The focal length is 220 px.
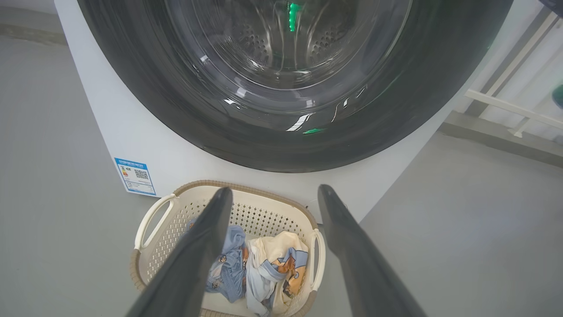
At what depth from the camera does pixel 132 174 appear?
459 mm

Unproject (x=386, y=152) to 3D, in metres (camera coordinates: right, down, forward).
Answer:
(0.188, 0.001, 0.381)

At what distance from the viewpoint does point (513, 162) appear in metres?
1.037

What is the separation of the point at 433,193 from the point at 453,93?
2.033ft

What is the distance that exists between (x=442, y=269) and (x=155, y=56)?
0.759 metres

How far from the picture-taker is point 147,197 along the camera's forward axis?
52.4 cm

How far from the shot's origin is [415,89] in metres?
0.270

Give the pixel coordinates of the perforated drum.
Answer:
(250, 40)

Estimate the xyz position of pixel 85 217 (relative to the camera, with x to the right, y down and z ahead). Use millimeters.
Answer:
(-425, 143, 456)

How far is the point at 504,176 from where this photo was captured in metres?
0.919

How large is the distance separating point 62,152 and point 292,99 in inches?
25.71

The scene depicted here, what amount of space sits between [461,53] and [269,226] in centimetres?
43.3

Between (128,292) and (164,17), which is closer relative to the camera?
(164,17)

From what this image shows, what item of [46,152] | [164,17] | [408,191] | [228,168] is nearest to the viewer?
[164,17]

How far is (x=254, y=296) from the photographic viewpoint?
0.362 meters

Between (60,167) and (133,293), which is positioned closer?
(133,293)

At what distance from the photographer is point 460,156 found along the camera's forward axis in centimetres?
97.7

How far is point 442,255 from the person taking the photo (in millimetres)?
564
